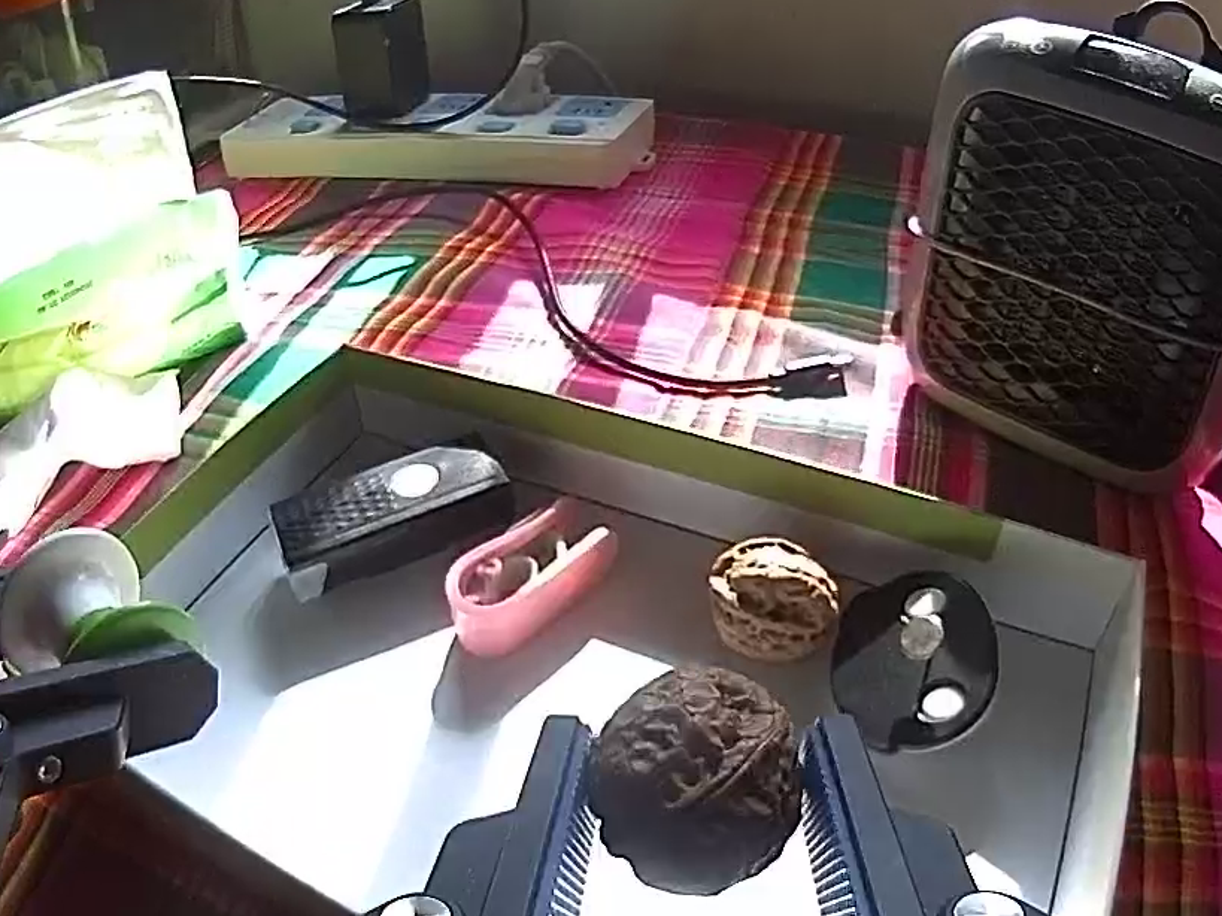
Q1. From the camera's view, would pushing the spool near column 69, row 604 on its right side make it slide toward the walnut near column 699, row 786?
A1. No.

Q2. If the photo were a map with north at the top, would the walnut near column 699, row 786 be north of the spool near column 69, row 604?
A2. No.

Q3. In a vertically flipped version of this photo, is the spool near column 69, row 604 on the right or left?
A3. Left.

